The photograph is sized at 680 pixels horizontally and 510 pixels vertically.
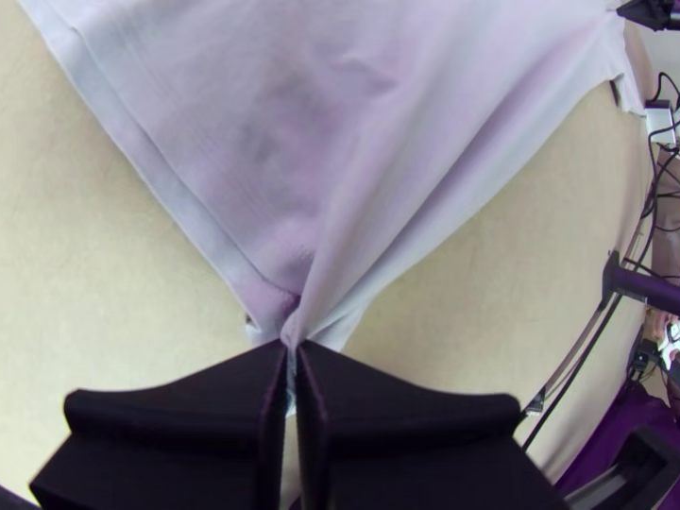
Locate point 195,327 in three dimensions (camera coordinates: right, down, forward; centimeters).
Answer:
(-5.8, 3.0, 12.2)

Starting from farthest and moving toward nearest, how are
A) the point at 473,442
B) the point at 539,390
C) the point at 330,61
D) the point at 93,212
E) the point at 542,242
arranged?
the point at 539,390 → the point at 542,242 → the point at 330,61 → the point at 93,212 → the point at 473,442

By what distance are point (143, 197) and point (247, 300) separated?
58mm

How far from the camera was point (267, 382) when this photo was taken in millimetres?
61

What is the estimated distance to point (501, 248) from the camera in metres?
0.181

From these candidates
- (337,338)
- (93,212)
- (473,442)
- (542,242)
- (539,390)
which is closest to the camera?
(473,442)

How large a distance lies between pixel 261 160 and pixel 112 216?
6.2 centimetres

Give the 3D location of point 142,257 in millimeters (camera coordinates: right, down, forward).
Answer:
(-75, 1, 109)

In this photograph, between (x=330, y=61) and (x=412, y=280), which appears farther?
(x=412, y=280)

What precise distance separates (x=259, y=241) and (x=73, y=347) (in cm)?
9.6

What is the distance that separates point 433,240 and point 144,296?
0.134 metres

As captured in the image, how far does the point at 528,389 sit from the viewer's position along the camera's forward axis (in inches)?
9.27

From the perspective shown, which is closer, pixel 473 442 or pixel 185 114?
pixel 473 442

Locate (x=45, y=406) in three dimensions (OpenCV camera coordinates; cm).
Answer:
(-14.0, 7.6, 9.7)

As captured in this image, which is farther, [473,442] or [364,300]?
[364,300]

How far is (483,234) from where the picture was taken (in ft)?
0.566

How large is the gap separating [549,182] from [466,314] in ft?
0.377

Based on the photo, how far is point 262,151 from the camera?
0.120m

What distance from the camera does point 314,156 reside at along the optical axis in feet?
0.422

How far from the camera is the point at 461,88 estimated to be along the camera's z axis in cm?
14.9

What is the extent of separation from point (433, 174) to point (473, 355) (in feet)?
0.382

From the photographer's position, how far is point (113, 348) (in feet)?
0.359

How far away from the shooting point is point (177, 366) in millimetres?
122
